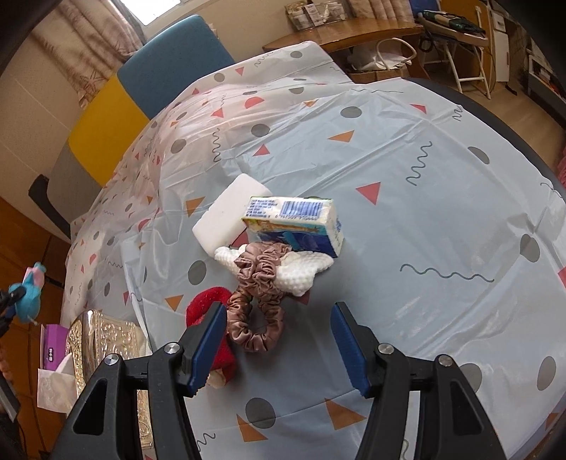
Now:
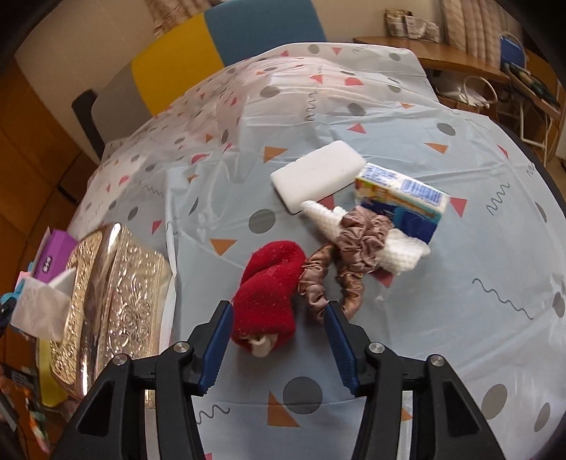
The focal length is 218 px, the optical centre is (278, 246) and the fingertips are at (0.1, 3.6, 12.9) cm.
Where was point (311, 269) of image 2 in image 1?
[231, 309]
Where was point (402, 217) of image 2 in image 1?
[294, 239]
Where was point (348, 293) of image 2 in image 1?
[268, 321]
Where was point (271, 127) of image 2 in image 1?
[185, 182]
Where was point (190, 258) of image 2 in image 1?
[154, 319]
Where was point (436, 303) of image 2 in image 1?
[363, 305]
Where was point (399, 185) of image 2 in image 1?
[278, 212]
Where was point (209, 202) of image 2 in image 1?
[156, 267]
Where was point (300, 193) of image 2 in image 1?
[215, 240]
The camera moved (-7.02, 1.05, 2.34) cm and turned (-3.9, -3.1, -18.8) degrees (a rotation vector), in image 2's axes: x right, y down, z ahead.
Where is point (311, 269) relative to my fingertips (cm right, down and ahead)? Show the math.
Same point in image 1: (231, 309)
Lens distortion: small
With the camera's turn undone = (231, 309) rotated by (3.9, 3.1, 18.8) degrees = (229, 277)
Shift in x = 229 − 311 = -82 px
Pixels from centre = 229 − 278 = -49 px
Depth = (focal length × move right − pixels from centre × move ahead) / shift = (218 × (-7.02) − (-49) × 2.34) / (-82) = (-1530.36 − (-114.66)) / (-82) = -1415.7 / (-82) = 17.3 cm
Right of the camera = (x − centre x) × depth / focal length = (311 − 278) × 17.3 / 218 = 2.6 cm
Down from the camera = (y − centre y) × depth / focal length = (269 − 246) × 17.3 / 218 = 1.8 cm
From the fingertips = (right, down, depth) − fingertips = (2.6, 1.8, 17.3) − (0.1, 3.6, 12.9) = (2.5, -1.8, 4.4) cm
Between the fingers? no
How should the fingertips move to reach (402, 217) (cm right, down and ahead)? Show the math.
Same point in image 1: (294, 239)
Lens distortion: too large to triangulate
Depth by eye ≈ 14.8 cm
Right of the camera ≈ 9.6 cm
Down from the camera ≈ -2.3 cm
From the fingertips = (right, down, depth) − fingertips = (9.6, -2.3, 14.8) − (0.1, 3.6, 12.9) = (9.5, -5.9, 1.9) cm
Between the fingers? no
